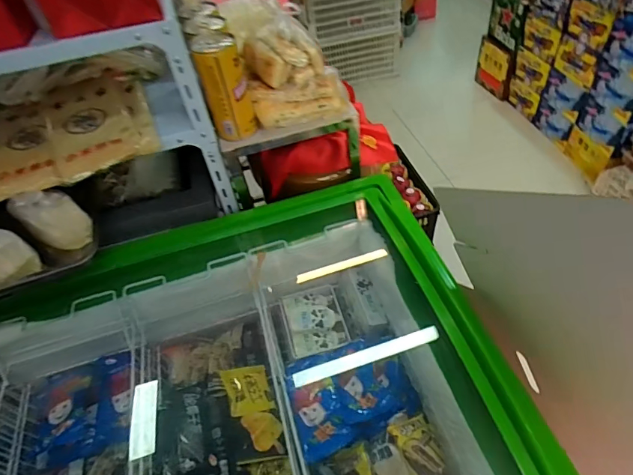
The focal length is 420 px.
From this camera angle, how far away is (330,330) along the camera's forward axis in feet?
3.19

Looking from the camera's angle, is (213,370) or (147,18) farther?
(213,370)

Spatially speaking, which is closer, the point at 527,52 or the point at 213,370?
the point at 213,370

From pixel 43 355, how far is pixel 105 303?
196 mm

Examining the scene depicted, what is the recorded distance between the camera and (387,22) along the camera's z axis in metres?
2.62

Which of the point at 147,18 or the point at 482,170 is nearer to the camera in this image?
the point at 147,18

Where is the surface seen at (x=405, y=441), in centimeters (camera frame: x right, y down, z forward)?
(16.6, 37.8, 77.6)

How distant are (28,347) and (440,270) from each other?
2.881 ft

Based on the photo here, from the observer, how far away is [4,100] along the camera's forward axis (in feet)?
3.28

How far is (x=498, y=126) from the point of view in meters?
2.39

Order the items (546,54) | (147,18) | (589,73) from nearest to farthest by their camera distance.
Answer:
(147,18) < (589,73) < (546,54)

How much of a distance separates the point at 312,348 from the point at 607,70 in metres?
1.74

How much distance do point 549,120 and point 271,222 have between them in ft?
6.00

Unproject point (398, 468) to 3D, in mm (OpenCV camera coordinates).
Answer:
(149, 420, 764)

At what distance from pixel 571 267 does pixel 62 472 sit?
3.487 feet

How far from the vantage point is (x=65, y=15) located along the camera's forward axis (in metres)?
0.71

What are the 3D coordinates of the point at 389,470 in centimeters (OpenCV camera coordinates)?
(13.5, 43.2, 77.8)

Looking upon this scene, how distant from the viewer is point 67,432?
0.89 m

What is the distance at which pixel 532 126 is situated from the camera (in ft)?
7.50

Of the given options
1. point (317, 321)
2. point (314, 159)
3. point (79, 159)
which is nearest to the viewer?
point (79, 159)

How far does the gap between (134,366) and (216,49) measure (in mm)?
662

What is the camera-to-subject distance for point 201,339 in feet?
3.55

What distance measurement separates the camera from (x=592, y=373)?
2.224 feet
